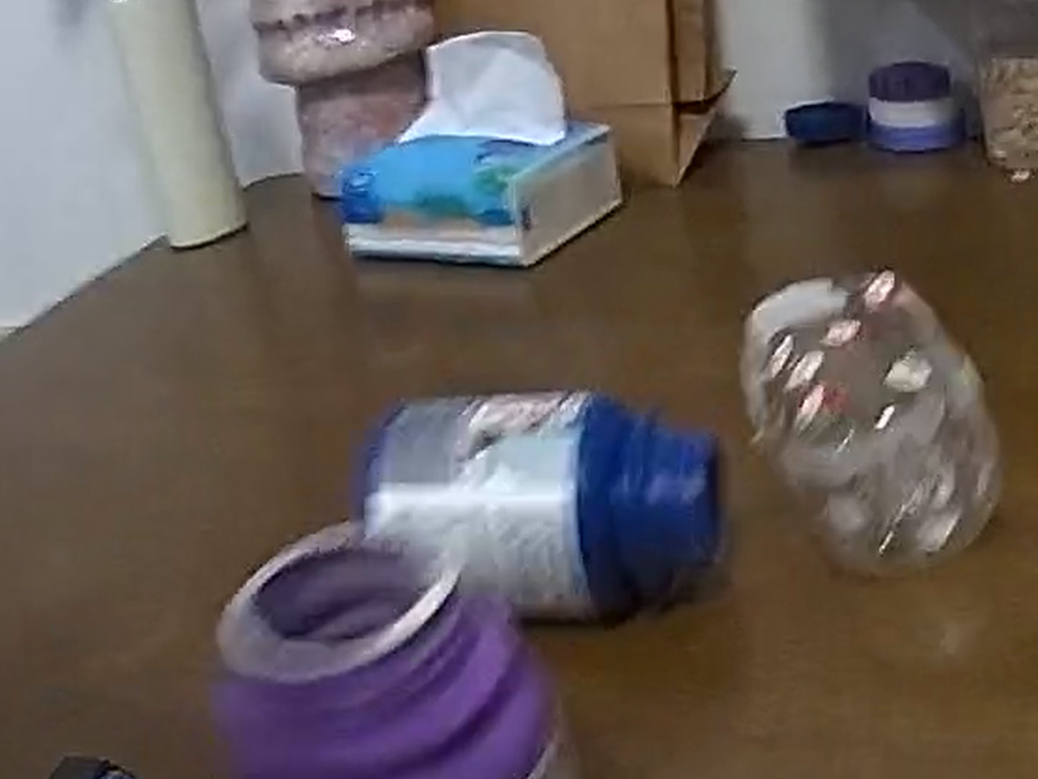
1. If the picture were flipped upside down, would the purple cup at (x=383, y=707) be below the blue jar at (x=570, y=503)?
[A] no
[B] yes
[A] no
2. If a person has spotted the blue jar, is looking rightward in the picture the right advice for finding the purple cup?
[A] yes
[B] no
[B] no
3. Is the blue jar the wrong answer to 'which is more to the right in this image, the blue jar or the purple cup?'
[A] no
[B] yes
[A] no
